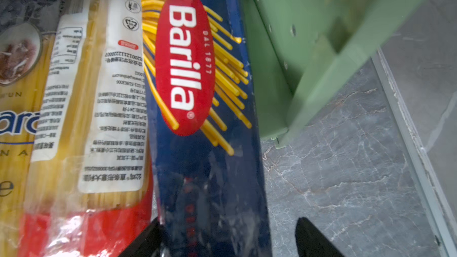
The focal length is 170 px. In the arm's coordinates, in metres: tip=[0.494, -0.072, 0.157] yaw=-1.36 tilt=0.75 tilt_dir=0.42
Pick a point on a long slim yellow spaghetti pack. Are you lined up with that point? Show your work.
Long slim yellow spaghetti pack: pixel (88, 189)
Going straight down, the gripper lands at: (230, 224)
Error right in the image: about -0.085 m
Error up in the image: about 0.016 m
Image right, in the arm's axes = (cos(yaw), sin(yaw)) = (cos(-1.36), sin(-1.36)) = (0.209, -0.978)
Image up, in the arm's axes = (-sin(yaw), cos(yaw)) = (0.978, 0.209)
Move = error right * image right + error up * image up = -0.085 * (0.209, -0.978) + 0.016 * (0.978, 0.209) = (-0.002, 0.086) m
New position = tip + move = (0.494, -0.072) + (-0.002, 0.086) = (0.492, 0.014) m
Length of the move = sqrt((-0.002)^2 + 0.086^2) = 0.086 m
Lined up (within 0.02 m)? 0.086 >= 0.02, so no
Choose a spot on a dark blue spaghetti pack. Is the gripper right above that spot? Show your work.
Dark blue spaghetti pack: pixel (203, 128)
Going straight down, the gripper lands at: (230, 224)
Error right in the image: about -0.010 m
Error up in the image: about 0.045 m
Image right, in the arm's axes = (cos(yaw), sin(yaw)) = (cos(-1.36), sin(-1.36)) = (0.209, -0.978)
Image up, in the arm's axes = (-sin(yaw), cos(yaw)) = (0.978, 0.209)
Move = error right * image right + error up * image up = -0.010 * (0.209, -0.978) + 0.045 * (0.978, 0.209) = (0.042, 0.019) m
New position = tip + move = (0.494, -0.072) + (0.042, 0.019) = (0.536, -0.053) m
Length of the move = sqrt(0.042^2 + 0.019^2) = 0.046 m
Lined up (within 0.02 m)? 0.046 >= 0.02, so no
